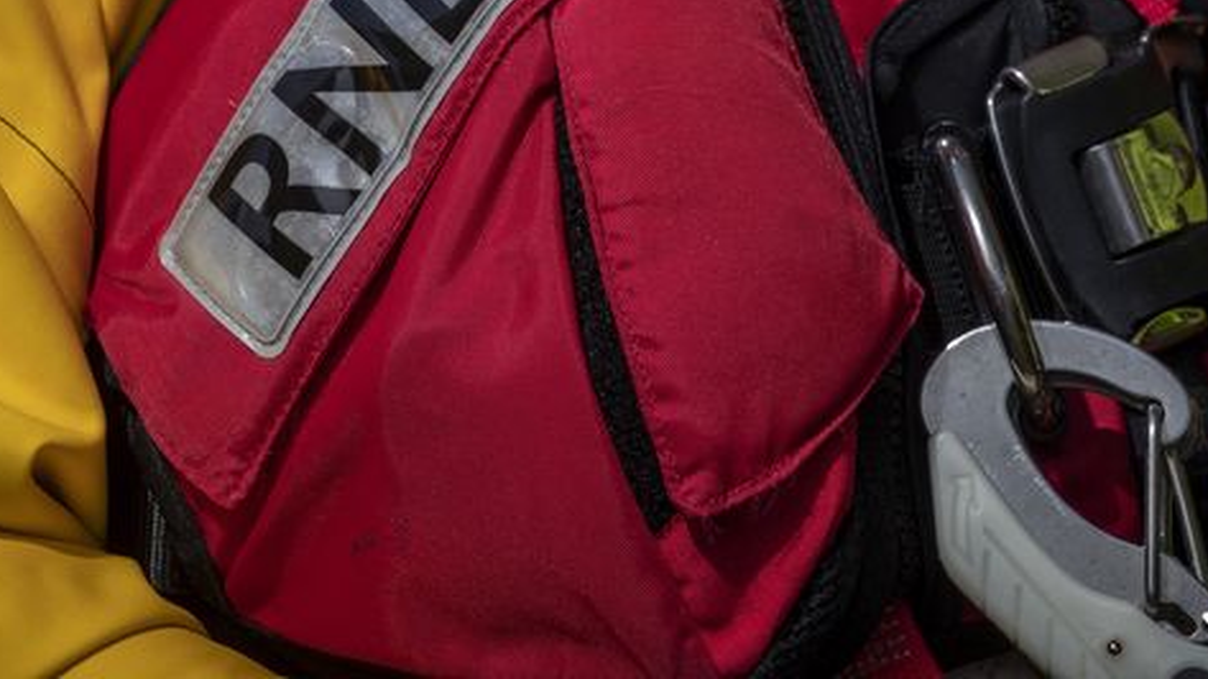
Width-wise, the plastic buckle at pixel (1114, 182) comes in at 1.9 inches.
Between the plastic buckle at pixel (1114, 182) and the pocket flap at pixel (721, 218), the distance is 4.4 inches.
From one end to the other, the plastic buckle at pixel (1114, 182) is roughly 3.1 inches.
